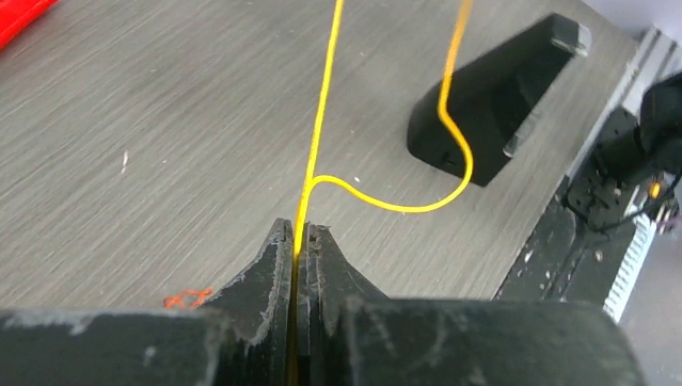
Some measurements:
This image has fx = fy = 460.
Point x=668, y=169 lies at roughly 52.5 cm from the camera.
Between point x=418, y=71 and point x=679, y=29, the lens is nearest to point x=418, y=71.
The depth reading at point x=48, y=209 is 40.7 cm.
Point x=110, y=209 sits 42.3 cm from the camera.
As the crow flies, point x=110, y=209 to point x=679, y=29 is 86.4 cm.
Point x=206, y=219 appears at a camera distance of 44.6 cm.
